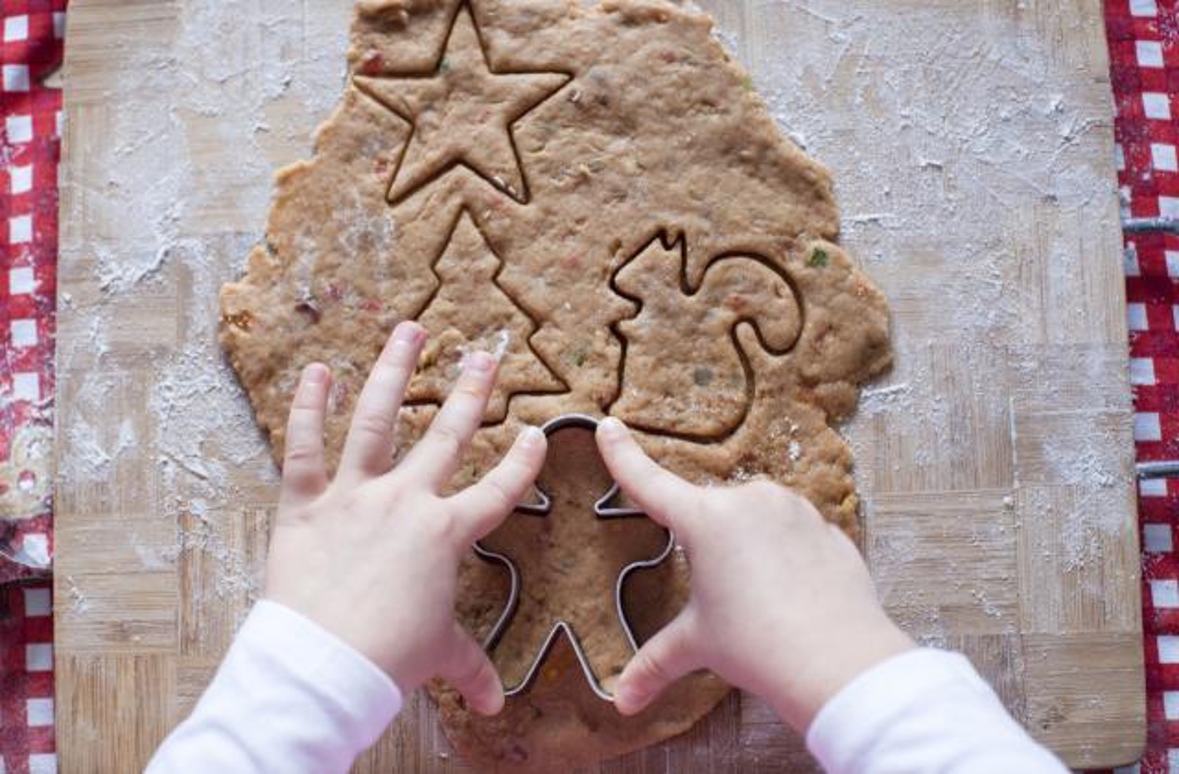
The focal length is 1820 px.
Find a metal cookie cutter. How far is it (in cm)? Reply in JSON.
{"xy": [560, 621], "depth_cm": 53.0}
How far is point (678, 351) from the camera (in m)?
0.542
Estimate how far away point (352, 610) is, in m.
0.486
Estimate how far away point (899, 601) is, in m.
0.544
